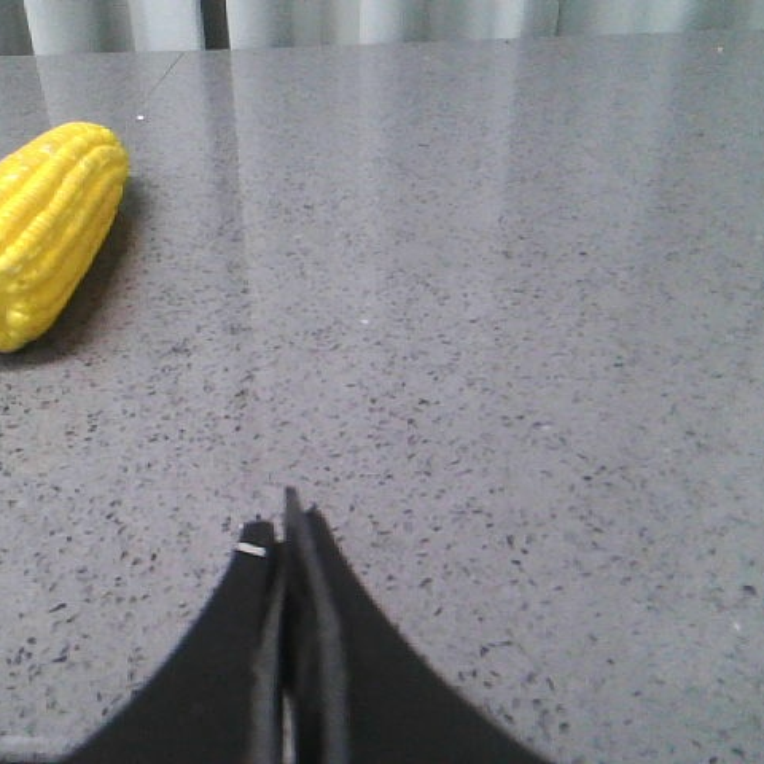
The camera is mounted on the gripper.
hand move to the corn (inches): left 3.5 / up 0.6 / forward 5.7
